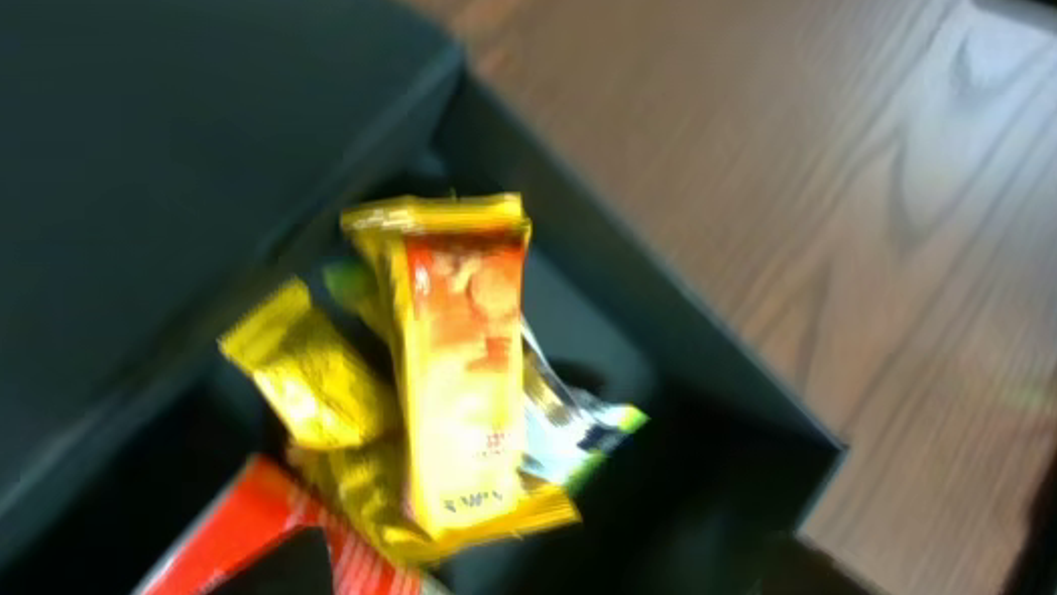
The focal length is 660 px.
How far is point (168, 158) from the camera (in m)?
0.156
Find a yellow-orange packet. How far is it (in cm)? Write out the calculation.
Location: (444, 247)
Endpoints: (430, 200), (503, 512)
Apparent span = sqrt((503 - 430)**2 + (512 - 200)**2) = 320 px
True span ~ 10.2 cm
Distance from the camera = focal length * true span / apparent span = 660 * 10.2 / 320 = 21.0 cm
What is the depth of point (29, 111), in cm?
15.2
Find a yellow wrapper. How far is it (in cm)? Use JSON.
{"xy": [323, 390], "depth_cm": 20.3}
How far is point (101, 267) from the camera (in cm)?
15.0
